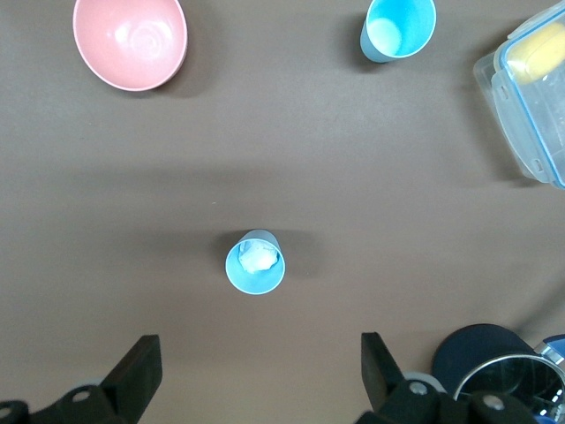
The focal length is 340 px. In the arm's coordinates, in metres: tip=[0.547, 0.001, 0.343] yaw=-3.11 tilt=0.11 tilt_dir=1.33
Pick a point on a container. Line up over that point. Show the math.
Container: at (531, 97)
Spot straight below the gripper: (281, 202)
Error right in the image ≈ 0.300 m
Error up in the image ≈ 0.137 m
Image right, in the arm's axes = (cos(yaw), sin(yaw)) = (cos(-3.11), sin(-3.11)) = (-1.000, -0.032)
Image up, in the arm's axes = (-sin(yaw), cos(yaw)) = (0.032, -1.000)
Move = error right * image right + error up * image up = 0.300 * (-1.000, -0.032) + 0.137 * (0.032, -1.000) = (-0.296, -0.147) m
New position = tip + move = (0.547, 0.001) + (-0.296, -0.147) = (0.251, -0.146) m
Distance to move = sqrt((-0.296)^2 + (-0.147)^2) = 0.330 m
Lined up to begin with (within 0.02 m)? 0.330 >= 0.02, so no
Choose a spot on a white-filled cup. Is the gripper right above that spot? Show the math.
White-filled cup: at (255, 261)
Spot straight below the gripper: (281, 202)
Error right in the image ≈ -0.037 m
Error up in the image ≈ -0.078 m
Image right, in the arm's axes = (cos(yaw), sin(yaw)) = (cos(-3.11), sin(-3.11)) = (-1.000, -0.032)
Image up, in the arm's axes = (-sin(yaw), cos(yaw)) = (0.032, -1.000)
Move = error right * image right + error up * image up = -0.037 * (-1.000, -0.032) + (-0.078) * (0.032, -1.000) = (0.035, 0.079) m
New position = tip + move = (0.547, 0.001) + (0.035, 0.079) = (0.582, 0.080) m
Distance to move = sqrt(0.035^2 + 0.079^2) = 0.086 m
Lined up (within 0.02 m)? 0.086 >= 0.02, so no
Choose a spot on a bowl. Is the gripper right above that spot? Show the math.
Bowl: at (131, 40)
Spot straight below the gripper: (281, 202)
Error right in the image ≈ -0.193 m
Error up in the image ≈ 0.222 m
Image right, in the arm's axes = (cos(yaw), sin(yaw)) = (cos(-3.11), sin(-3.11)) = (-1.000, -0.032)
Image up, in the arm's axes = (-sin(yaw), cos(yaw)) = (0.032, -1.000)
Move = error right * image right + error up * image up = -0.193 * (-1.000, -0.032) + 0.222 * (0.032, -1.000) = (0.200, -0.216) m
New position = tip + move = (0.547, 0.001) + (0.200, -0.216) = (0.747, -0.215) m
Distance to move = sqrt(0.200^2 + (-0.216)^2) = 0.294 m
Lined up (within 0.02 m)? 0.294 >= 0.02, so no
